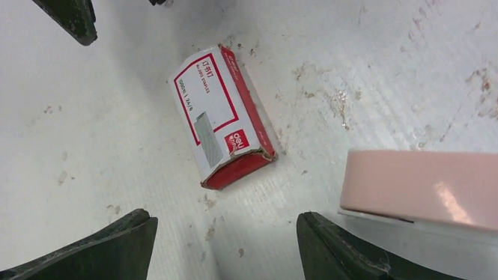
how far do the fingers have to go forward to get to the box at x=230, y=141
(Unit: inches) 1.2 in
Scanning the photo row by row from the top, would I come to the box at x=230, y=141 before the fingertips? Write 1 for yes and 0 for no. 1
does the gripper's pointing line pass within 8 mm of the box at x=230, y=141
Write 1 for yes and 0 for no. 0
